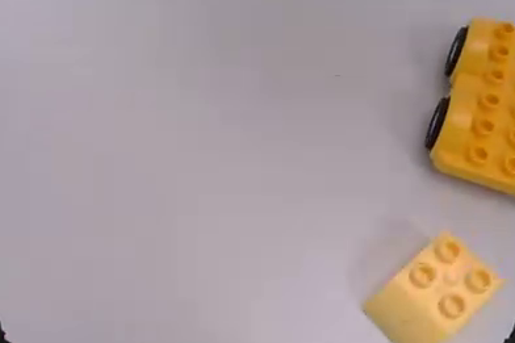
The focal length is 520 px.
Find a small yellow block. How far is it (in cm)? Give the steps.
Pixel: (446, 284)
Opposite edges: (389, 337), (476, 257)
Span in the image = √((476 − 389)² + (337 − 257)²) = 118 px
Physical span ≈ 5.0 cm
Depth = focal length × physical span / span in the image = 520 × 5.0 / 118 = 22.0 cm
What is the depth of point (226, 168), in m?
0.262
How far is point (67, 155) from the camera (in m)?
0.268
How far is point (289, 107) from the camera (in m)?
0.278
